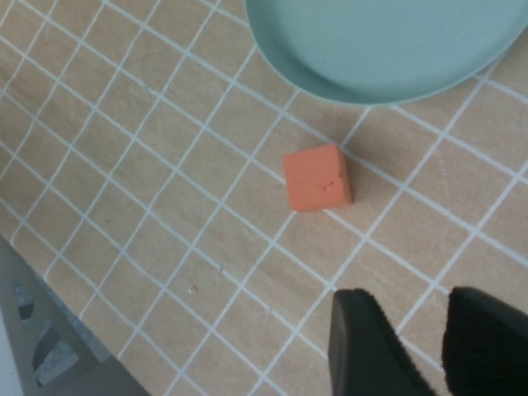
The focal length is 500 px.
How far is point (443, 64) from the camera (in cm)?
31.2
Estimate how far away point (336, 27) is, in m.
0.343
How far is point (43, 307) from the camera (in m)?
0.538
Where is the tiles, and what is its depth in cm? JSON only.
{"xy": [411, 299], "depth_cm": 31.0}
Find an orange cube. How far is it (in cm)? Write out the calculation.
Pixel: (318, 177)
Opposite edges: (311, 148), (322, 209)
Size in pixels = sqrt((322 - 311)^2 + (209 - 148)^2) = 62 px
Real size ≈ 3.9 cm
Depth = focal length * real size / size in pixels = 500 * 3.9 / 62 = 31.5 cm
